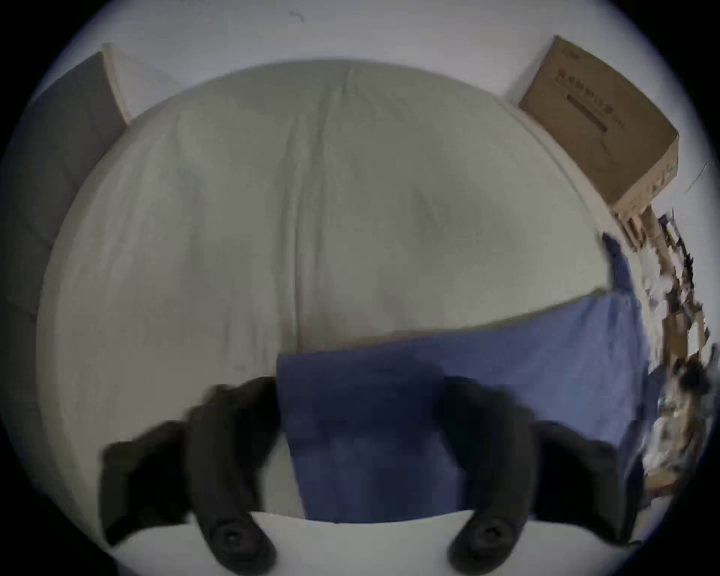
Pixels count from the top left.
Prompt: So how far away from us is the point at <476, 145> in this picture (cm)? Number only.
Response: 21.7

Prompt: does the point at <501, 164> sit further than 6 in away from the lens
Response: Yep.

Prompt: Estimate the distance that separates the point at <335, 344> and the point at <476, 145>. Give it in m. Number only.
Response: 0.299

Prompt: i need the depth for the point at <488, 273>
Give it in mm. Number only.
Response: 140

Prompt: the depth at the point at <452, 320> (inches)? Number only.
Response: 4.9

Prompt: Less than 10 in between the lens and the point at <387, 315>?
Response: Yep.

